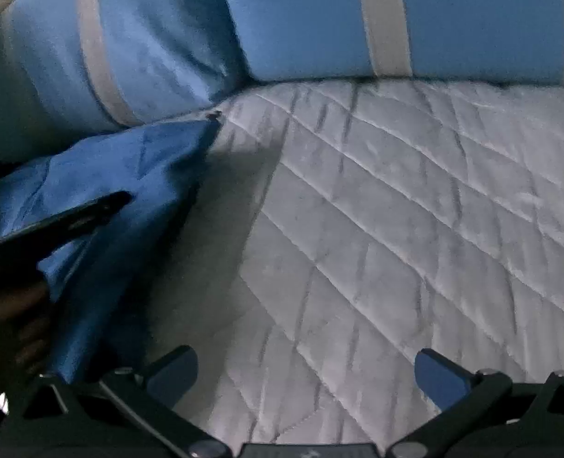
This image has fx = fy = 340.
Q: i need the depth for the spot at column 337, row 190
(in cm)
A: 28.5cm
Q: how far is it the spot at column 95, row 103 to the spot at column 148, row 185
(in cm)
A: 22.7cm
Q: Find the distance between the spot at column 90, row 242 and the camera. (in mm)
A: 265mm
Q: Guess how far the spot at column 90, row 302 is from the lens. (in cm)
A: 22.3cm
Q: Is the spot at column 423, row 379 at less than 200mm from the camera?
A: Yep
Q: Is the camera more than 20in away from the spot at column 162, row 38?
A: Nope
